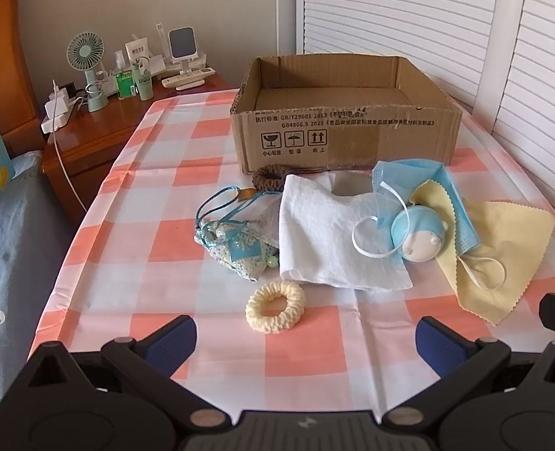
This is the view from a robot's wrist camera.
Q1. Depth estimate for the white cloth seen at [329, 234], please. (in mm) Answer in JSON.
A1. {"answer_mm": 265}

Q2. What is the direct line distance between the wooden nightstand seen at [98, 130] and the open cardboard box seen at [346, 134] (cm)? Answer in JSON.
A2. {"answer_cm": 57.9}

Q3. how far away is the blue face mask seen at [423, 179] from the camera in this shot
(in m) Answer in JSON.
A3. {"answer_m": 0.267}

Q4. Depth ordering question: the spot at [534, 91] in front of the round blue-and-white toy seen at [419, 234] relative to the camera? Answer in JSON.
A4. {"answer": false}

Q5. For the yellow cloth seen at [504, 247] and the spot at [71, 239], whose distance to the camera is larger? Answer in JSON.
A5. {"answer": "spot at [71, 239]"}

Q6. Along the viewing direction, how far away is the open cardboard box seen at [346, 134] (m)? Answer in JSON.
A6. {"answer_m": 0.342}

